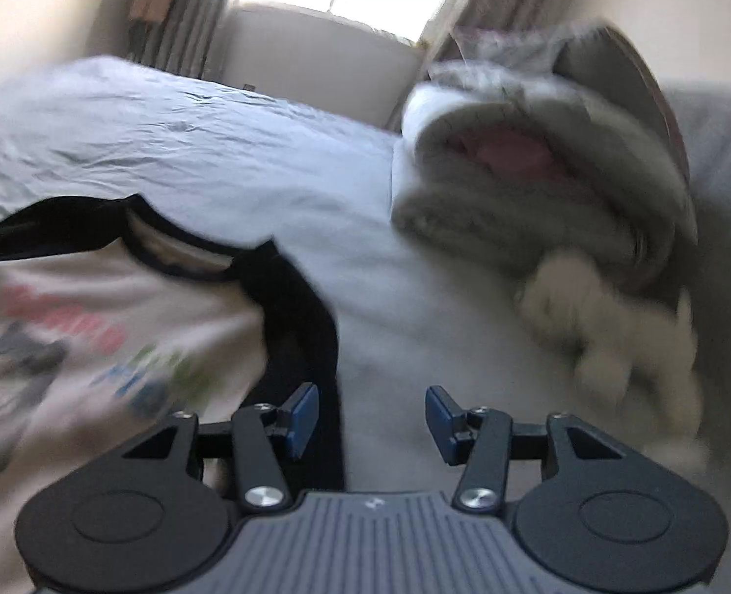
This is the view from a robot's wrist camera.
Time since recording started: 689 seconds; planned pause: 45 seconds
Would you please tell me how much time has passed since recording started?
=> 689 seconds have passed since recording started.
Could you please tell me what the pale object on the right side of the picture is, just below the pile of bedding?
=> It is a cream-coloured plush toy that looks like a dog.
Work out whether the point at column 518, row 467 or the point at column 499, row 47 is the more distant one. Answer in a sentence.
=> Of the point at column 518, row 467 and the point at column 499, row 47, the one with the larger depth is the point at column 499, row 47.
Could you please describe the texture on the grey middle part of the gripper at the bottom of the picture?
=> Parallel raised ridges
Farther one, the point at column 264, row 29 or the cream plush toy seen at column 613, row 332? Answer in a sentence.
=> Ranking the point at column 264, row 29 and the cream plush toy seen at column 613, row 332 by depth, the farther comes out as the point at column 264, row 29.
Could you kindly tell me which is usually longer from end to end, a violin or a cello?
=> A cello
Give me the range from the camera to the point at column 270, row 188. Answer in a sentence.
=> The range from the camera to the point at column 270, row 188 is 49.4 cm.
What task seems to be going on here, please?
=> Handling or folding a shirt on a bed
